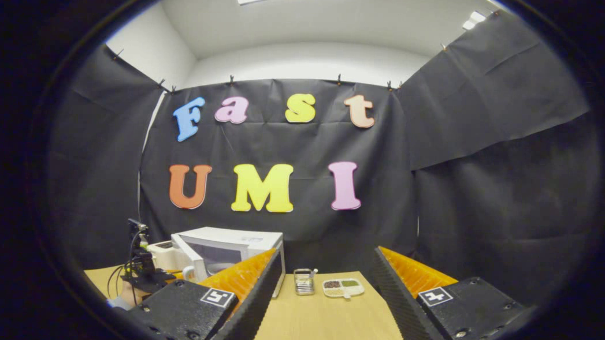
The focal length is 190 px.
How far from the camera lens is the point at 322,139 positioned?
107.7cm

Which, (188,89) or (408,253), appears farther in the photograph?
(188,89)

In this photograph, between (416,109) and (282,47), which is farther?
(282,47)

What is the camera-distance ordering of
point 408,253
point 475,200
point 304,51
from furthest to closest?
point 304,51
point 408,253
point 475,200

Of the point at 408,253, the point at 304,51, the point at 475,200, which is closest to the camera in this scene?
the point at 475,200

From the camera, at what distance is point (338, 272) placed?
878 millimetres

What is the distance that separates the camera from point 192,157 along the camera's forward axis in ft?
3.362

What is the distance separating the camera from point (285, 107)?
1128 mm

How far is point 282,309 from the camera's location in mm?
444

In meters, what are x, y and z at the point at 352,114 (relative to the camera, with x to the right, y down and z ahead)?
(0.311, -0.407, 1.111)

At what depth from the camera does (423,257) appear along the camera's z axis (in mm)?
788

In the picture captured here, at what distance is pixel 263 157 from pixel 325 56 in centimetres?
158.3

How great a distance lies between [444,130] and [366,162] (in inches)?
19.42

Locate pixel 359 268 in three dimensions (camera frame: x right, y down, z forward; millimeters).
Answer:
(316, 635, 882)

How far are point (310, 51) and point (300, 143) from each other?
60.65 inches

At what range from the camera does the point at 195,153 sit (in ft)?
3.389

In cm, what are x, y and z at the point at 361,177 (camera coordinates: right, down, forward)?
(32.9, 4.6, 99.8)

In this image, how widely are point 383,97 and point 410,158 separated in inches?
21.75

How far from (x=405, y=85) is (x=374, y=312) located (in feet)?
4.716

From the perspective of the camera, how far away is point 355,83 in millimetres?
1200

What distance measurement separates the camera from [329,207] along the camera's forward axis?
37.85 inches

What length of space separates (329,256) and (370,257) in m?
0.245

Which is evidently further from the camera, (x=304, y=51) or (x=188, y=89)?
(x=304, y=51)
